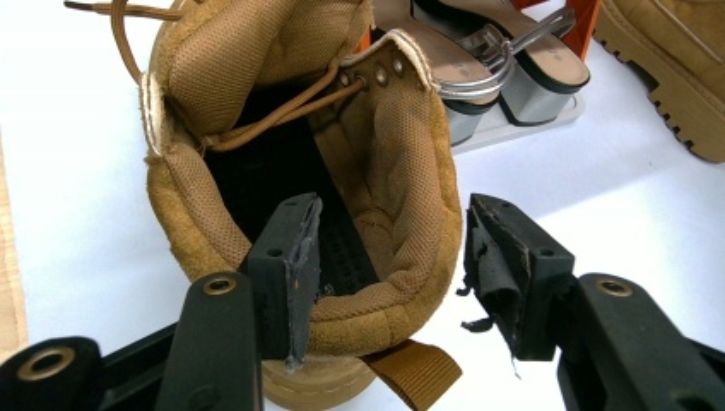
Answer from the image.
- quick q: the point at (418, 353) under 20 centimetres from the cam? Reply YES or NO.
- YES
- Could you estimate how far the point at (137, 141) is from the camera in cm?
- 25.1 centimetres
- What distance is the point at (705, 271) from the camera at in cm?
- 33.4 centimetres
